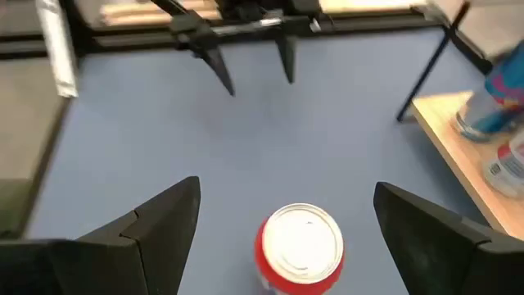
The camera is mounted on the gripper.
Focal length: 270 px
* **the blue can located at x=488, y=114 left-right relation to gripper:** right
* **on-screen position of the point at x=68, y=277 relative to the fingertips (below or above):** below
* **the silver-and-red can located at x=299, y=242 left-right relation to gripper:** right
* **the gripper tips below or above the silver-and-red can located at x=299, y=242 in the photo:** above
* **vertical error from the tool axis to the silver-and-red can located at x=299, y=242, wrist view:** down by 7.2cm
